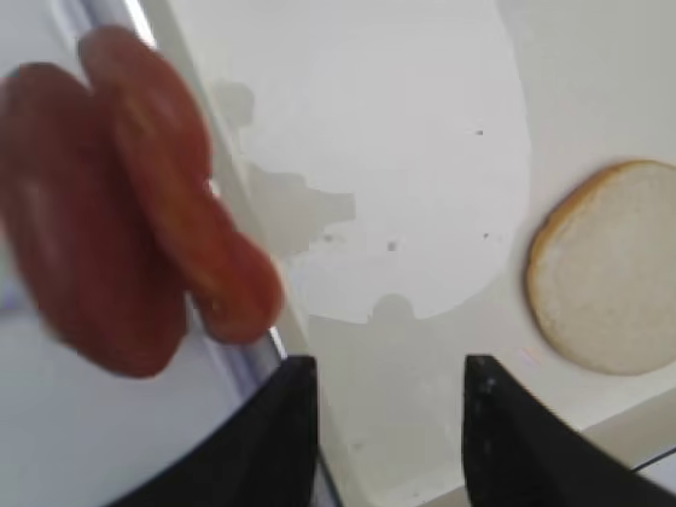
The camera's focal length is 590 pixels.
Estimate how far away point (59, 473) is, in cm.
21.1
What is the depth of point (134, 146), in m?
0.136
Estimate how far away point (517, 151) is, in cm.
22.9
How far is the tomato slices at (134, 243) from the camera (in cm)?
15.3
